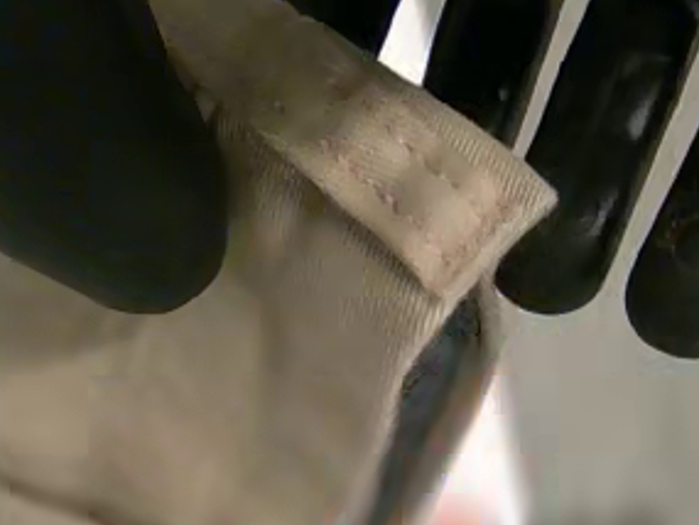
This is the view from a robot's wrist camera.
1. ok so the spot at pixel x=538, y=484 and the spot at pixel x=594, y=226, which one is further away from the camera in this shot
The spot at pixel x=538, y=484.
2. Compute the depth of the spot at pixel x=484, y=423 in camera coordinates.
59.4 centimetres.
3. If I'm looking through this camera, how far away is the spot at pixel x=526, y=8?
13.6 centimetres.
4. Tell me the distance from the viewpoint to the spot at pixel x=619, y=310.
62.5 centimetres.
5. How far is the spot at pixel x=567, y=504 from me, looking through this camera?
64.5 centimetres.
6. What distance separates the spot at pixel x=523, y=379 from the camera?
65.5 centimetres.
